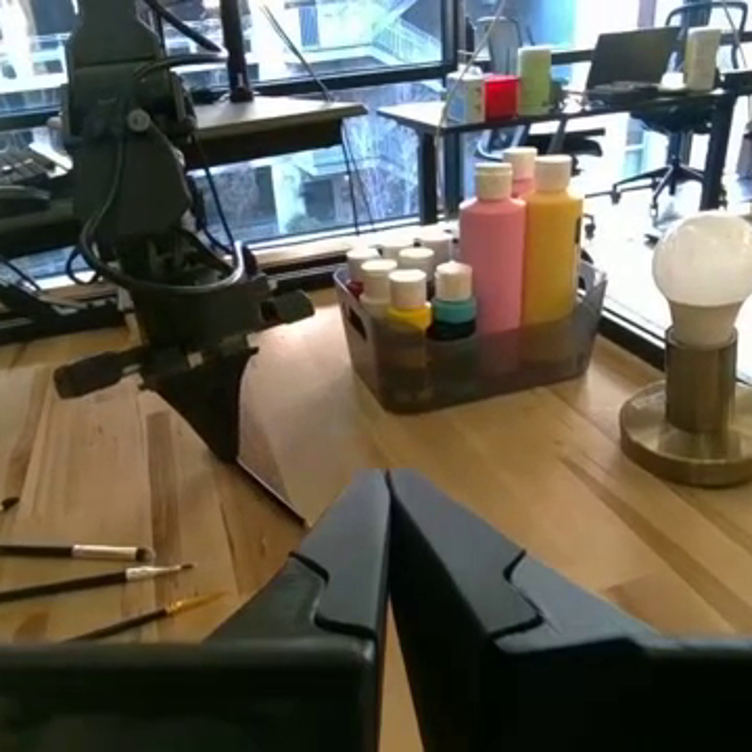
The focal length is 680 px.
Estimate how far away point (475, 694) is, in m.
0.064
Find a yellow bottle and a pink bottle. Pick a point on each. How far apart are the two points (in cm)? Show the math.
Yellow bottle: at (552, 253), depth: about 51.5 cm
Pink bottle: at (491, 212), depth: about 49.6 cm
Difference across the image: about 5.7 cm
Depth difference = 51.5 - 49.6 = 1.9 cm
Total distance = sqrt(difference across the image^2 + depth difference^2) = sqrt(5.7^2 + 1.9^2) = 6.0 cm
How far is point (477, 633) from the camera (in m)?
0.062
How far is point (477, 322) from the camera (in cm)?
52.5
